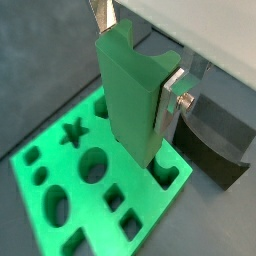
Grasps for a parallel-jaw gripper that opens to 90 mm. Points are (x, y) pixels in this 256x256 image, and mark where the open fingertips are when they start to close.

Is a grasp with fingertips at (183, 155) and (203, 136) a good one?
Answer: Yes

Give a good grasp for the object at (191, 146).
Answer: [[203, 175], [220, 149]]

